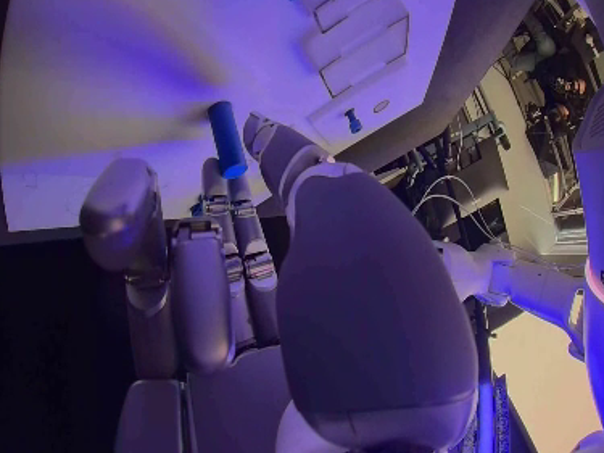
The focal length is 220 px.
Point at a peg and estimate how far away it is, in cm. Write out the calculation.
Location: (224, 136)
Endpoints: (217, 102), (236, 178)
Apparent size = √((236 − 217)² + (178 − 102)²) = 78 px
Actual size ≈ 4.4 cm
Distance from the camera = focal length × actual size / apparent size = 220 × 4.4 / 78 = 12.4 cm
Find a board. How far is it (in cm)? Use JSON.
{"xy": [126, 42], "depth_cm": 7.0}
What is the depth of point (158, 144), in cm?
14.3
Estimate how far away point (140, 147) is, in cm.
13.5
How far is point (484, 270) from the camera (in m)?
0.359
